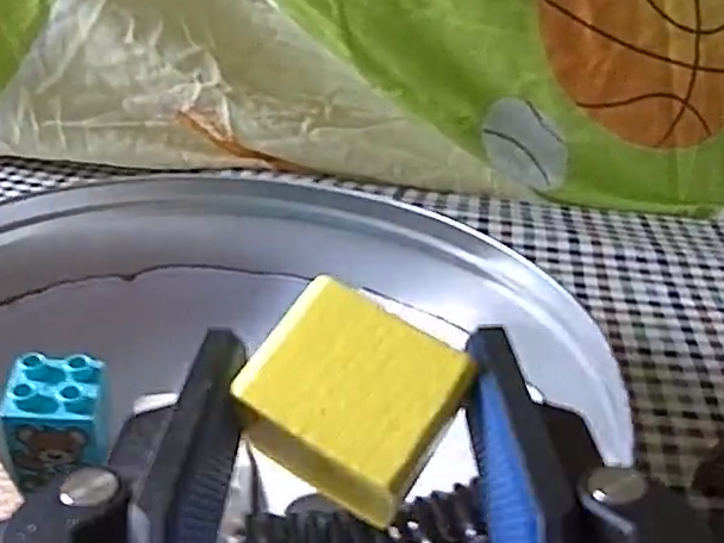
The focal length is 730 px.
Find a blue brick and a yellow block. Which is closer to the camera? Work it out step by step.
Blue brick: pixel (52, 403), depth ≈ 20.4 cm
Yellow block: pixel (344, 397), depth ≈ 10.1 cm
Comparison: 10.1 < 20.4
Closer to the camera: yellow block
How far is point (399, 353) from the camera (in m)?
0.105
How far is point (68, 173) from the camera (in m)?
0.483
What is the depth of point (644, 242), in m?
0.431
